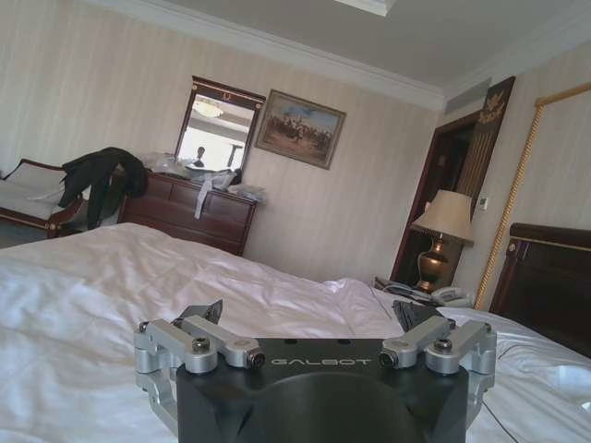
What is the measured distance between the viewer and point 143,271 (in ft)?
3.71

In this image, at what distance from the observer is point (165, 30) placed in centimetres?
362.8

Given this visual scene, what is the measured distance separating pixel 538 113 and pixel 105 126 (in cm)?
374.3

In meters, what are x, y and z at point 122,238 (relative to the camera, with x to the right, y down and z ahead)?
(-0.700, 0.061, 1.494)

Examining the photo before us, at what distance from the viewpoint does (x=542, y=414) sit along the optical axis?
722 mm

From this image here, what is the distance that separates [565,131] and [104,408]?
2457mm

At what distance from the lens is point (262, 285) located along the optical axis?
4.588 feet

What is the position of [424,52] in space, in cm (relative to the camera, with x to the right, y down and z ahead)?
(116.4, -150.3, 313.5)

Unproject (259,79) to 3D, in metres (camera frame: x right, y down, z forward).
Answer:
(-0.320, -1.484, 3.710)

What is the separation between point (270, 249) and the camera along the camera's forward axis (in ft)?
12.64

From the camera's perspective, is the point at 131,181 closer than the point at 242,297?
No

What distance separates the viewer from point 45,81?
3.60 meters

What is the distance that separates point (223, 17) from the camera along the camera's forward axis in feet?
11.60

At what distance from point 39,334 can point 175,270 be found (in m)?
0.63

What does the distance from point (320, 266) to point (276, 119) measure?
1.61m

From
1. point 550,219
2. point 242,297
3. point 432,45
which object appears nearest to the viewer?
point 242,297

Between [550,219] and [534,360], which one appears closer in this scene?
[534,360]

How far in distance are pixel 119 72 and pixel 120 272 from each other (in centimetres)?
331.6

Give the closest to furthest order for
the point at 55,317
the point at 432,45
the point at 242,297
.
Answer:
the point at 55,317 < the point at 242,297 < the point at 432,45

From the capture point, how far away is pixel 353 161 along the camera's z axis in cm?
382.3

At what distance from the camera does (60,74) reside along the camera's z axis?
11.829ft

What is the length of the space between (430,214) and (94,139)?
10.816 ft

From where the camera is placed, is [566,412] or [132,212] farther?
[132,212]
